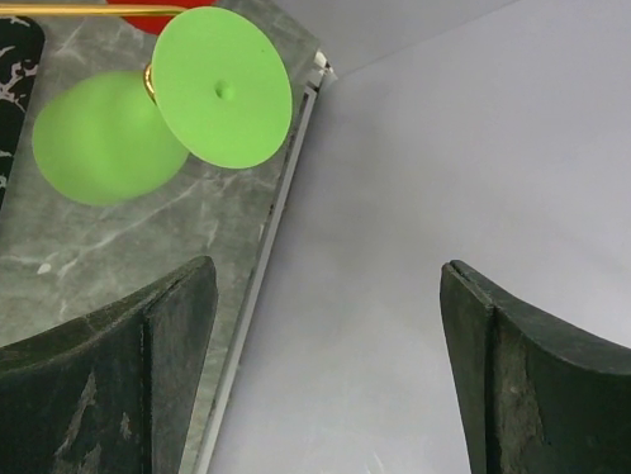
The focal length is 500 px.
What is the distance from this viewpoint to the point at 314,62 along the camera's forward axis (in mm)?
648

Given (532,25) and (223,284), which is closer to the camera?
(532,25)

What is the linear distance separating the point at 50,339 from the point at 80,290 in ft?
1.311

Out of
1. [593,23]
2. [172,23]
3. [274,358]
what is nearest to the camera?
[172,23]

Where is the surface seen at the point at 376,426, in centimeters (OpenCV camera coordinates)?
(5.2, 15.8, 42.2)

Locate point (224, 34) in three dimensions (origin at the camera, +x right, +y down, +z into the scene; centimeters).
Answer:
(-4.2, -9.4, 23.0)

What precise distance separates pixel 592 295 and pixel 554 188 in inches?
3.62

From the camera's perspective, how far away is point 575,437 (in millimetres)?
63

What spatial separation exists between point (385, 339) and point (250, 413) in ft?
0.627

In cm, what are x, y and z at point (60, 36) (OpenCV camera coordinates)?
(-23.1, -18.2, 45.2)

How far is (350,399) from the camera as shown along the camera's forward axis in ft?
1.488

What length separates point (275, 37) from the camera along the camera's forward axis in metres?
0.606

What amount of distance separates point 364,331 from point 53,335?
1.299 feet

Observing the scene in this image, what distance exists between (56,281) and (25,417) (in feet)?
1.381

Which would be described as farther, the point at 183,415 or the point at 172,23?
the point at 172,23

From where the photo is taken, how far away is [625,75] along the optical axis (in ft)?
1.187

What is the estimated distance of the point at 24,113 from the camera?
0.417 metres

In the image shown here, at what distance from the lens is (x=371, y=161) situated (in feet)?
1.824

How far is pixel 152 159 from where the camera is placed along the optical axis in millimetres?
287

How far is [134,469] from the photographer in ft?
0.323

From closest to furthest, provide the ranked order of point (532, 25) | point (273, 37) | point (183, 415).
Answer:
1. point (183, 415)
2. point (532, 25)
3. point (273, 37)

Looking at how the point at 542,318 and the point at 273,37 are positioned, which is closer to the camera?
the point at 542,318

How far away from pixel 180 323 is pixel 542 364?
8.2cm
